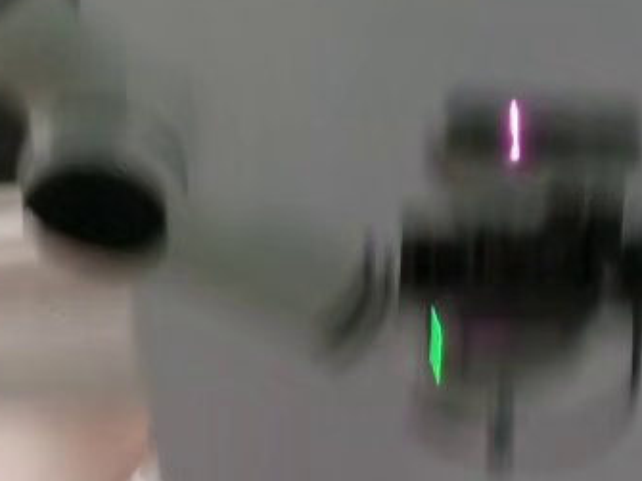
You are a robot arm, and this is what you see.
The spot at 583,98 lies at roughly 737 mm from the camera.
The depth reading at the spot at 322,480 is 844 mm.
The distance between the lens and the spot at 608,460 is 790 mm.
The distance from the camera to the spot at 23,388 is 2476 mm.
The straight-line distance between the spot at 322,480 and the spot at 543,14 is 366 mm.
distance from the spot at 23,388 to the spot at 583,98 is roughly 1944 mm
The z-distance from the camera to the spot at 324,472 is 842 mm.
